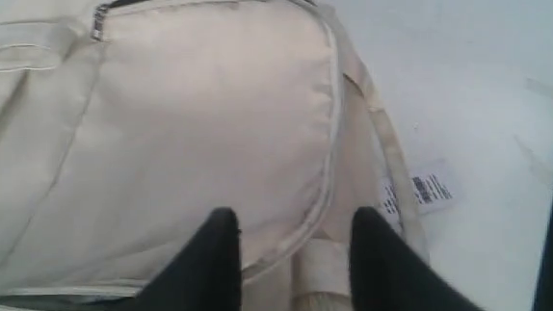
1. Sliding the label at (435, 185) straight sideways out of the frame, which way is the shorter trip, right or left?
Right.
2. If you counted objects on each side of the photo's vertical midline, which side's count, right or left, would include the bag at (168, 83)?
Left.
3. Scanning sideways across the image, starting from which edge, right or left, would the label at (435, 185) turn up later?
Left.
4. Which way should a virtual pan shift the view, left or right, so that the bag at (168, 83) drifts toward the centre?
Left.
